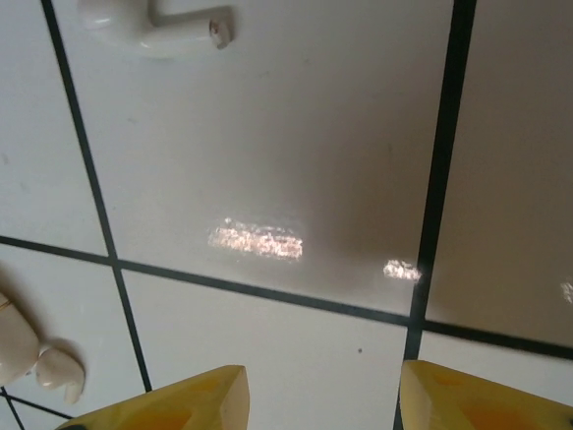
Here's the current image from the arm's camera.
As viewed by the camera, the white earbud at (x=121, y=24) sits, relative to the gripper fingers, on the left.
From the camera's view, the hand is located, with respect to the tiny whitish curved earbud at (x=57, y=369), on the right.
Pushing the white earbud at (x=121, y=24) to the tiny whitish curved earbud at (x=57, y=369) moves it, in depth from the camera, farther
